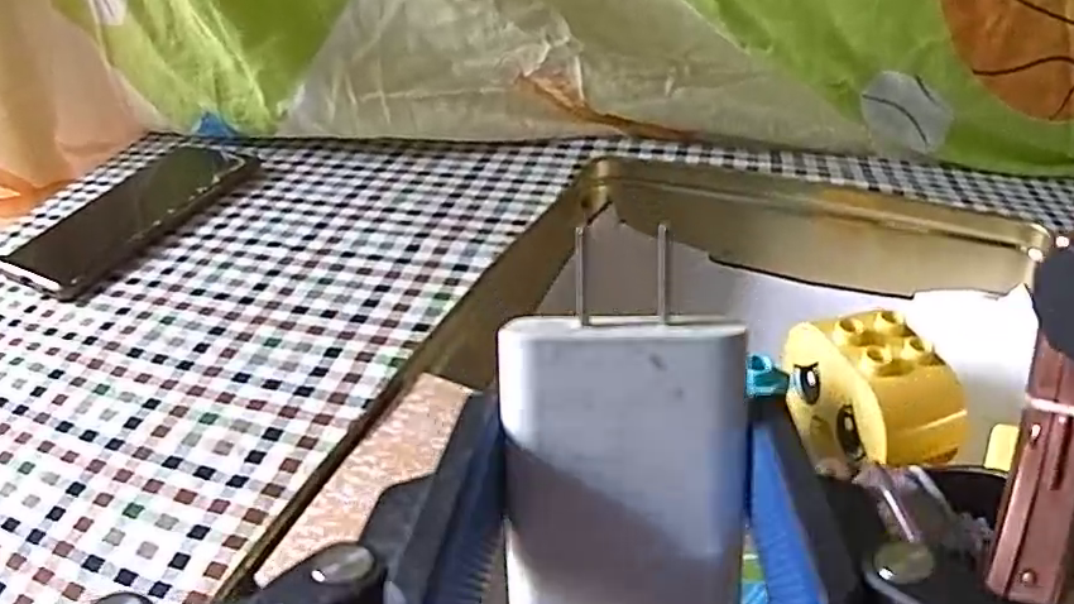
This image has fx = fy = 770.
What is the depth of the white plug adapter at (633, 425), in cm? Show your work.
True size ~ 3.6 cm
Endpoints: (502, 425), (747, 425)
Size in the image = 747 - 502 = 245 px
Distance from the camera = focal length * true size / size in the image = 770 * 3.6 / 245 = 11.3 cm
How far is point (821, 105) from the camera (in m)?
0.442
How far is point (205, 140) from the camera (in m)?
0.463
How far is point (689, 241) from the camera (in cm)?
33.6
